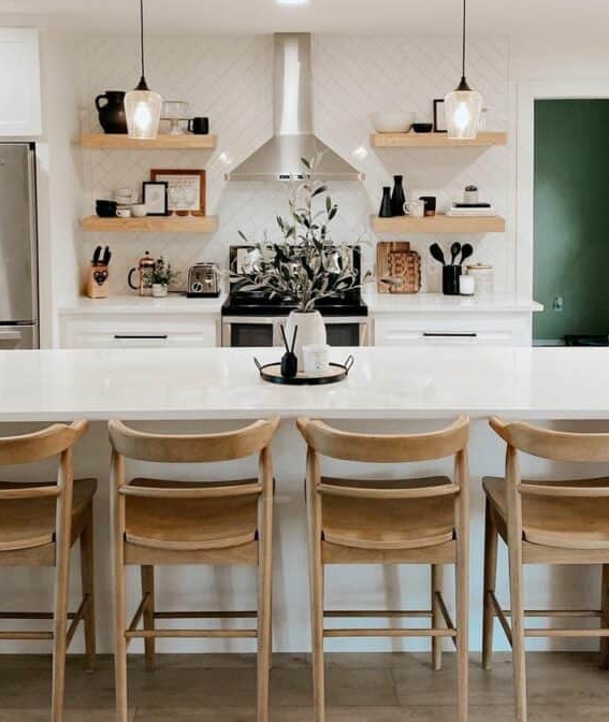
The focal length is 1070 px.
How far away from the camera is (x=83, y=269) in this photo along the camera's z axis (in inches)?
240

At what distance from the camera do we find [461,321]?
566cm

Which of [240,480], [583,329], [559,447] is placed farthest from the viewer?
[583,329]

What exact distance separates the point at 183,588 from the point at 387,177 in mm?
3330

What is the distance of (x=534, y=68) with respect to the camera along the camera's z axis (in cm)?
605

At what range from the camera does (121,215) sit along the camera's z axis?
5958 millimetres

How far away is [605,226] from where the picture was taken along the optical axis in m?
9.26

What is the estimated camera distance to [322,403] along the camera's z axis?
3.12 metres

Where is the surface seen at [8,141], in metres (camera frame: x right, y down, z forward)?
(-1.49, -1.10, 5.28)

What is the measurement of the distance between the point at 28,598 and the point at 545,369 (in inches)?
74.4

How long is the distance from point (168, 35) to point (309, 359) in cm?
318

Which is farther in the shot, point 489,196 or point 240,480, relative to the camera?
point 489,196

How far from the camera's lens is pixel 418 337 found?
5.62 m

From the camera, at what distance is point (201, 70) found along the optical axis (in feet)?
19.8

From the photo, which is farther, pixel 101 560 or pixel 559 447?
pixel 101 560

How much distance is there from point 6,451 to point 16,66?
3.04 m

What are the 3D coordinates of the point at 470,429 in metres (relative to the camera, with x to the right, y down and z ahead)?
(0.53, 0.22, 3.45)

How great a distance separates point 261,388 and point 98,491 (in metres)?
0.62

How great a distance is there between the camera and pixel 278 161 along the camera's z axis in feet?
19.3

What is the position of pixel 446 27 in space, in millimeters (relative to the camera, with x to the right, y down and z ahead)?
(760, -1788, 5674)

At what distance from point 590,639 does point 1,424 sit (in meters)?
2.03

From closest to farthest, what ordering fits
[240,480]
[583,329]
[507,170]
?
[240,480]
[507,170]
[583,329]

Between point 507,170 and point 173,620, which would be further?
point 507,170
